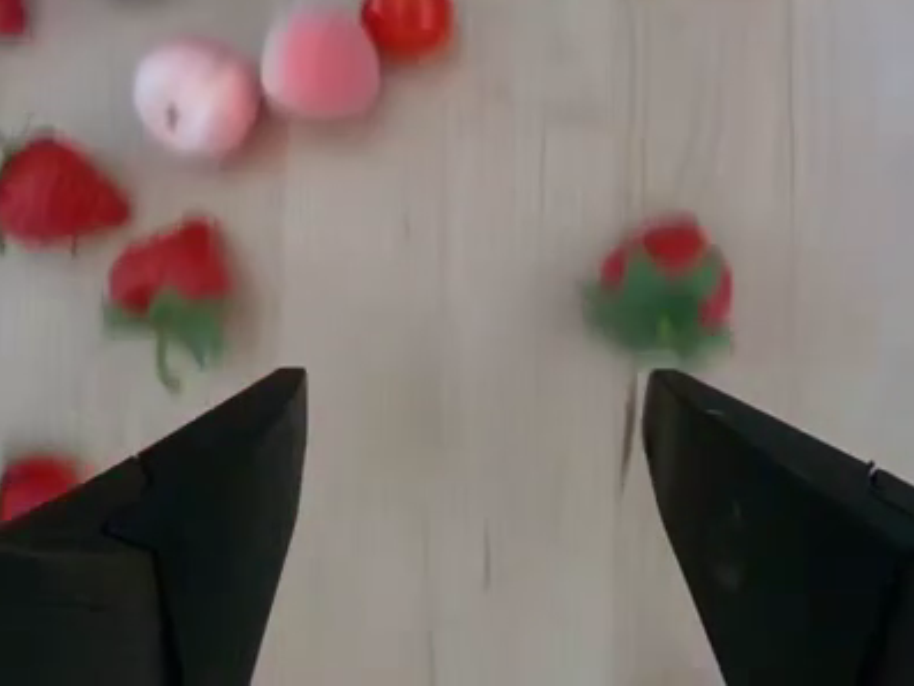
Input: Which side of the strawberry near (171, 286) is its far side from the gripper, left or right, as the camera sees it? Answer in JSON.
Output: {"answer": "left"}
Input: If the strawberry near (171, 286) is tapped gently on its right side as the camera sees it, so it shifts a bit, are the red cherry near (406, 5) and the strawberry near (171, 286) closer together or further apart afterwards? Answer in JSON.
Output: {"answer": "further apart"}
